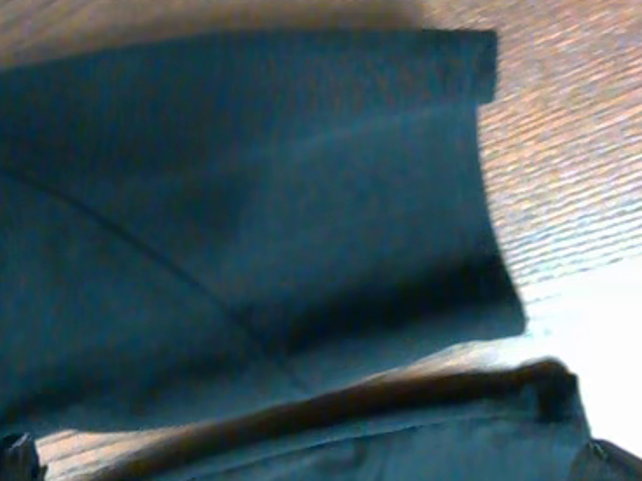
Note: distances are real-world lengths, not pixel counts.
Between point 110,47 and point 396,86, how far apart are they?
0.099 m

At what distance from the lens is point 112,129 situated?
0.649 feet

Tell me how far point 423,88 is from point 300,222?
0.061 metres

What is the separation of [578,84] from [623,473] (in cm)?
14.1

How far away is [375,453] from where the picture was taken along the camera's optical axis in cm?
20.3

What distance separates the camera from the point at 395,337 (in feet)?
0.654

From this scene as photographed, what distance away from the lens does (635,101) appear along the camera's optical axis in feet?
0.610

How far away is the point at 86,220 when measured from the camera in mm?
202

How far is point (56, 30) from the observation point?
19.6 cm

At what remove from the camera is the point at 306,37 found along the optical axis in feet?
0.626

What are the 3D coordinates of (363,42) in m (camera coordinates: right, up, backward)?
(0.014, 0.065, -0.190)

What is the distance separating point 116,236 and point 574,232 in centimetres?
15.9

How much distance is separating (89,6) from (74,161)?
0.054 metres

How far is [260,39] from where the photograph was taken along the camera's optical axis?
192 mm

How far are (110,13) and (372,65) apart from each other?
9.2 centimetres

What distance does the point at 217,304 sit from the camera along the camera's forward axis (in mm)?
202

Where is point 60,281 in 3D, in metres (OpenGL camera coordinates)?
(-0.096, -0.015, -0.204)

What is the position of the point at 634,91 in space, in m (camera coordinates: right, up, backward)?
(0.101, 0.048, -0.186)
